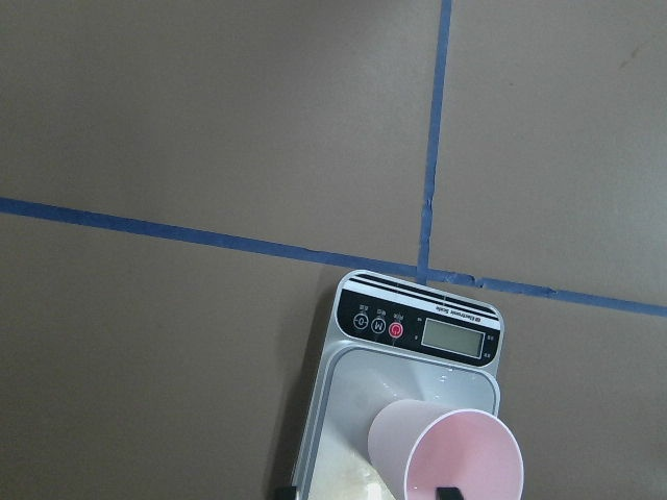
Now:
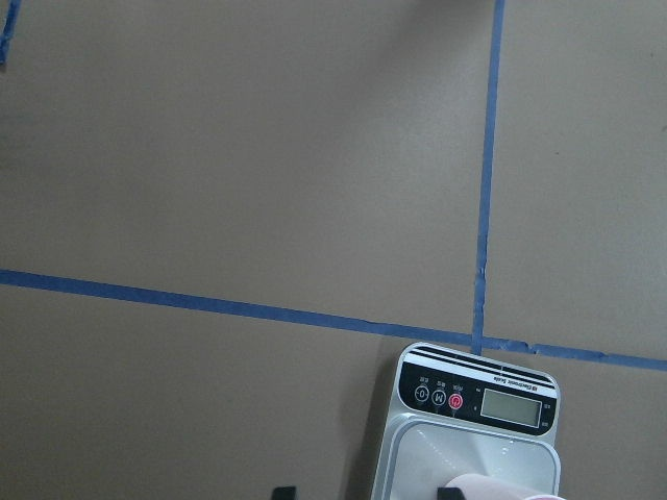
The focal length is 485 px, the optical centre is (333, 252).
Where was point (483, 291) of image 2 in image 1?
[429, 222]
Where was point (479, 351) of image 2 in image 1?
[424, 283]
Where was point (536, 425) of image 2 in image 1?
[478, 356]
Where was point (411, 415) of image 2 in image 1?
[348, 342]
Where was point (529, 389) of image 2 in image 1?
[473, 320]
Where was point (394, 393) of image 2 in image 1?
[332, 320]
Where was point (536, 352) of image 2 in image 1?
[482, 286]
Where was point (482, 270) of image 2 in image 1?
[429, 201]
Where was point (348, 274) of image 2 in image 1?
[288, 200]
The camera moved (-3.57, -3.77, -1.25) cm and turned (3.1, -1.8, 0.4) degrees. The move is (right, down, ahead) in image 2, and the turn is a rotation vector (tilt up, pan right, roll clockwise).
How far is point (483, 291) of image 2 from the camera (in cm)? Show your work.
Same point in image 1: (429, 222)
Lens distortion: small
Corrected for the turn = (429, 222) rotated by (-3.1, 1.8, -0.4) degrees = (445, 247)
Shift in y = 247 − 291 = -44 px
Pixels from centre = 247 − 252 = -5 px
Depth = (focal length × move down − pixels from centre × move ahead) ÷ shift = (485 × (-3.77) − (-5) × (-1.25)) ÷ (-44) = (-1828.45 − 6.25) ÷ (-44) = -1834.7 ÷ (-44) = 41.7 cm
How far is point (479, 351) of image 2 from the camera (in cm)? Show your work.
Same point in image 1: (424, 283)
Lens distortion: small
Corrected for the turn = (424, 283) rotated by (-3.1, 1.8, -0.4) degrees = (441, 309)
Shift in y = 309 − 351 = -42 px
Pixels from centre = 309 − 252 = 57 px
Depth = (focal length × move down − pixels from centre × move ahead) ÷ shift = (485 × (-3.77) − 57 × (-1.25)) ÷ (-42) = (-1828.45 − (-71.25)) ÷ (-42) = -1757.2 ÷ (-42) = 41.8 cm
